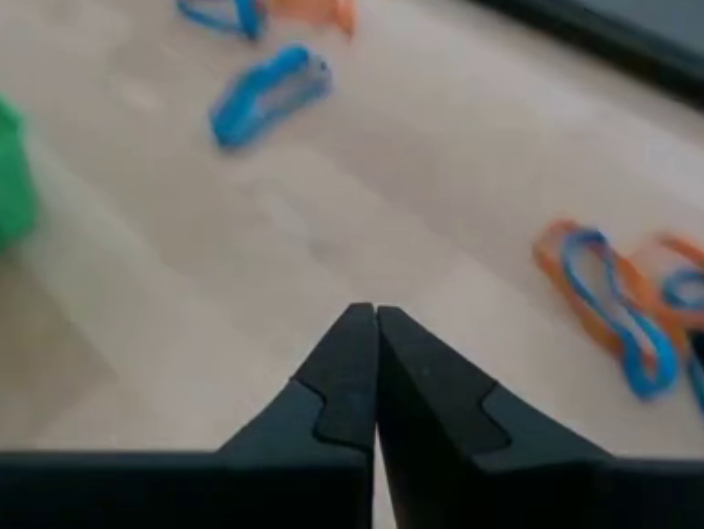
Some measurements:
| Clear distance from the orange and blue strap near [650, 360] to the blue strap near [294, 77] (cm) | 15 |
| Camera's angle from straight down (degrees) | 33 |
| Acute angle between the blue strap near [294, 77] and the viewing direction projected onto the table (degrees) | 43 |
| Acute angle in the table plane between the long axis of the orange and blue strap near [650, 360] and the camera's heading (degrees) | 15 |
